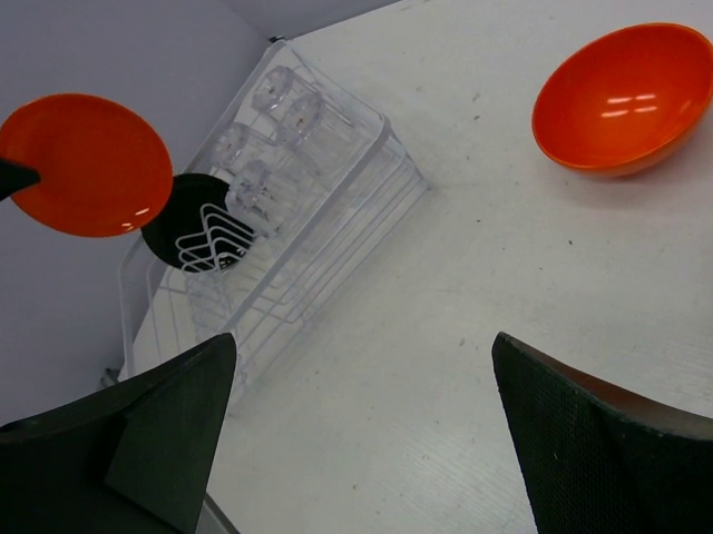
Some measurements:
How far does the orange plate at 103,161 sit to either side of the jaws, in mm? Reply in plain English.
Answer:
That's 265 millimetres to the left.
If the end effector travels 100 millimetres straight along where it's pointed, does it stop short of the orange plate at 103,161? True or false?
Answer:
true
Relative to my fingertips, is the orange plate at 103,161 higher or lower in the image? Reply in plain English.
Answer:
In the image, the orange plate at 103,161 appears higher than the fingertips.
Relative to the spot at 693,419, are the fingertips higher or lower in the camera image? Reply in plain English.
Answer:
The fingertips are higher in the camera image.
